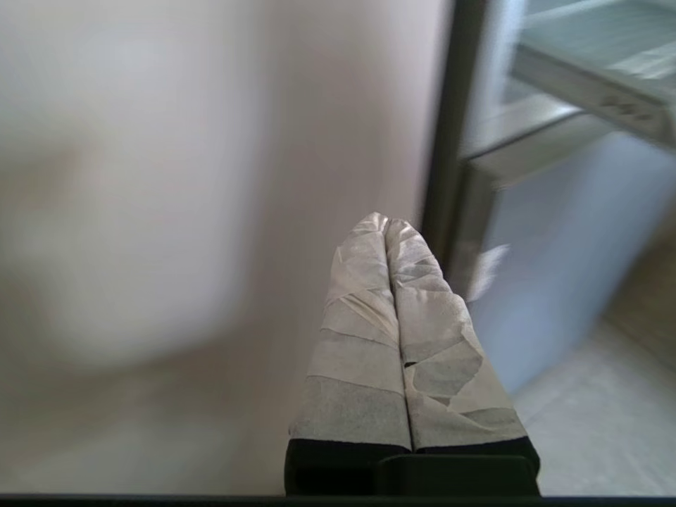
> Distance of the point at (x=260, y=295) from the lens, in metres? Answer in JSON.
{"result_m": 0.490}
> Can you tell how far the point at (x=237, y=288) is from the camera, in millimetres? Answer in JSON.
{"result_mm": 464}
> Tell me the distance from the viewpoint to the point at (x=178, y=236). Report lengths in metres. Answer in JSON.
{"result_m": 0.385}
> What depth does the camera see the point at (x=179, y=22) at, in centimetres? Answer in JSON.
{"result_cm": 28.8}
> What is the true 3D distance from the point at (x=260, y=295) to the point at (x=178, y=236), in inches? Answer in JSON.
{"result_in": 5.2}
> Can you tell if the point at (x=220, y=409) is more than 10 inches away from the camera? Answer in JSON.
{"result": true}
